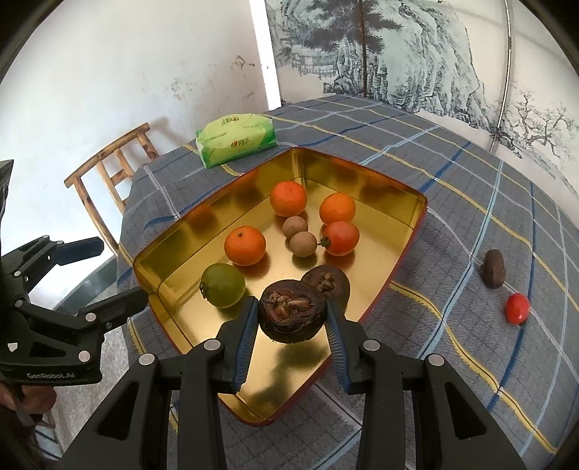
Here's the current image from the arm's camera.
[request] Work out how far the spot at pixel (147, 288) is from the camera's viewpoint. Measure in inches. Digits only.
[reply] 6.7
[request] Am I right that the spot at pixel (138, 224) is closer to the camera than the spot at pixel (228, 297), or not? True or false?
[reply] false
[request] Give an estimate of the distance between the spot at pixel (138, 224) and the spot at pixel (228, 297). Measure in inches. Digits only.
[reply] 8.6
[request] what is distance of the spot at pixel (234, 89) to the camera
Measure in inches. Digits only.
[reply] 34.6
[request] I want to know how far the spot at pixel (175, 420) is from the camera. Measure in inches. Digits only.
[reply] 4.6
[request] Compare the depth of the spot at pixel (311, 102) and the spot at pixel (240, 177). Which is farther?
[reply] spot at pixel (311, 102)
